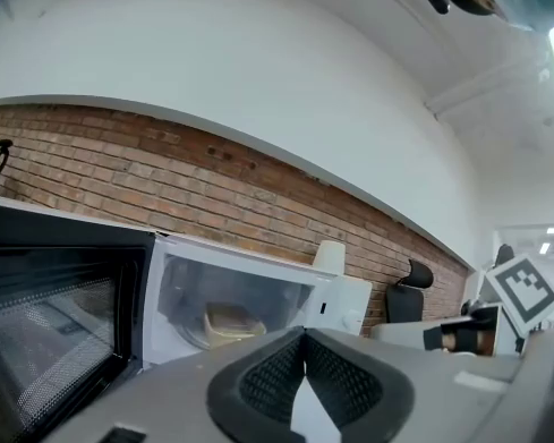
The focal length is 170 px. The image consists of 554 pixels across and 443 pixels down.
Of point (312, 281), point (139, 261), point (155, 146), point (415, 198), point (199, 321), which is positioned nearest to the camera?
point (139, 261)

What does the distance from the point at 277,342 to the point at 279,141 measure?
0.731m

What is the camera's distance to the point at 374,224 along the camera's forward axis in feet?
3.183

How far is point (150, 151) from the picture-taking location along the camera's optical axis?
0.671 m

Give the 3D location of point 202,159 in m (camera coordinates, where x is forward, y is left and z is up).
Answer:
(0.734, 0.333, 0.280)

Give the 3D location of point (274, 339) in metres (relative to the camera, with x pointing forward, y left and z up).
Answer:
(0.085, 0.003, -0.067)

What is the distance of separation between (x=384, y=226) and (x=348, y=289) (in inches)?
35.68

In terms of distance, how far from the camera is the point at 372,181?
83.0 cm

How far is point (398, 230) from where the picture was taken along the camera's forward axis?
103.6 cm

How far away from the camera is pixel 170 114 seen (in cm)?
61.6

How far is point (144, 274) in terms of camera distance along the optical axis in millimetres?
218

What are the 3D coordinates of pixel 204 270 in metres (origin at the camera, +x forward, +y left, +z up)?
(0.511, 0.231, -0.148)

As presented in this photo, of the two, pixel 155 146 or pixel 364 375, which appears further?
pixel 155 146

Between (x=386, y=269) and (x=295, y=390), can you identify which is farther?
(x=386, y=269)

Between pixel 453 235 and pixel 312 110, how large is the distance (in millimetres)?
1664

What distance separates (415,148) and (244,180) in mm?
1264

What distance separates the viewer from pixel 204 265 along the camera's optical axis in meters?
0.515

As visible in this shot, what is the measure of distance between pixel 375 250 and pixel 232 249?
0.973 metres

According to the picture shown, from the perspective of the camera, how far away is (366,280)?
910 millimetres

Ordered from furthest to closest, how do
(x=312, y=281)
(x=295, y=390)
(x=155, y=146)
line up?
(x=155, y=146)
(x=312, y=281)
(x=295, y=390)

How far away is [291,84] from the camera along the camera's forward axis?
2.428ft

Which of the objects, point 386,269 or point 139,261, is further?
point 386,269

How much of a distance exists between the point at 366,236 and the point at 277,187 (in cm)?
60.5
